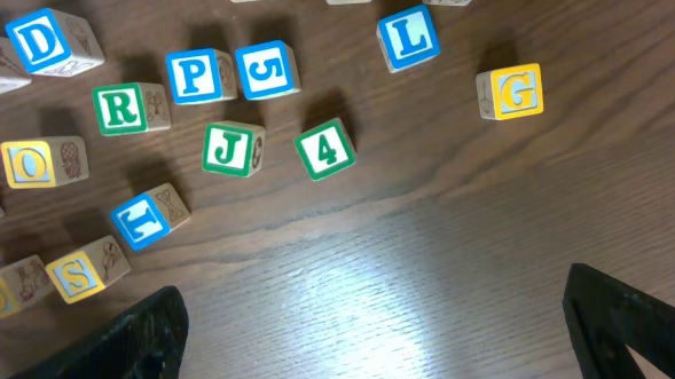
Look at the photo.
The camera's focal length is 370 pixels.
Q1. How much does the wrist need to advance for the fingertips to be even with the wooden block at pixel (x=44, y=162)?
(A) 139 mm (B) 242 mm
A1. A

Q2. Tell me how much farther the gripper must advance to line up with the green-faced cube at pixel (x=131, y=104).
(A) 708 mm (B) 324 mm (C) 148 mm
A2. C

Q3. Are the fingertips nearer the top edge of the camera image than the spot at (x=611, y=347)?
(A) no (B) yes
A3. B

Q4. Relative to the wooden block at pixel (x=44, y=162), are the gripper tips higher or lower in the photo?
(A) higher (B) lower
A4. B

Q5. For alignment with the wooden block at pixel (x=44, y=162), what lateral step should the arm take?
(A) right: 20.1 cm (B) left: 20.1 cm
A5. B

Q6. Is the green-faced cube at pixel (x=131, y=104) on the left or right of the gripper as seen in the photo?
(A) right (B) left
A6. B

